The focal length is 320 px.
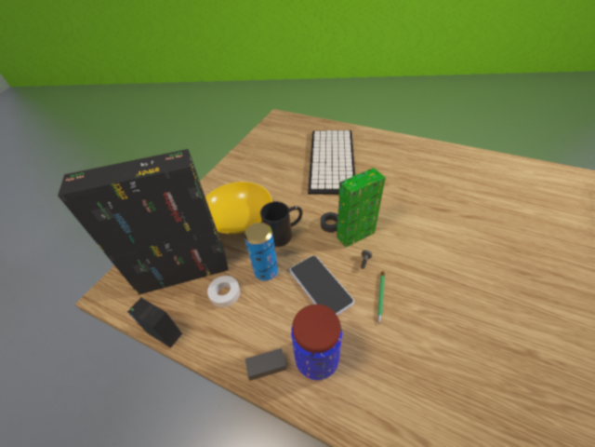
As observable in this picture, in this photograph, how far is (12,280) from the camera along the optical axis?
5.257ft

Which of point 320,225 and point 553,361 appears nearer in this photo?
point 553,361

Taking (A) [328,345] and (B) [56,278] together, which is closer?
(A) [328,345]

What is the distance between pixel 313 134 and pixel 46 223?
176.6 cm

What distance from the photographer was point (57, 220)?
1885mm

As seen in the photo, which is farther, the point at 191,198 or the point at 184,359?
the point at 184,359

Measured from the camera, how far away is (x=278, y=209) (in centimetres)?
74.1

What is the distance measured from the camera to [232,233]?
729mm

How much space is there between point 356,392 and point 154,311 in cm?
36.7

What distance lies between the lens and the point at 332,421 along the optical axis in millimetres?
501

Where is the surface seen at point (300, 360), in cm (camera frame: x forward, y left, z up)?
(49.8, -0.5, -21.5)

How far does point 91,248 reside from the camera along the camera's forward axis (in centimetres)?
172.3

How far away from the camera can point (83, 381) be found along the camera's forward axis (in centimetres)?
125.4

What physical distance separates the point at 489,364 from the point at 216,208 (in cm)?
67.1

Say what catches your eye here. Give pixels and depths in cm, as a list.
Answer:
- box (148, 219): 54.3 cm
- can (261, 250): 60.2 cm
- phone (322, 285): 65.9 cm

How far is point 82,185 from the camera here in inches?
18.78

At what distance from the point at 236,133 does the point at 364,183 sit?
6.576 feet

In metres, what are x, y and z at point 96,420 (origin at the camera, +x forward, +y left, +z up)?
(1.159, 0.733, -0.716)
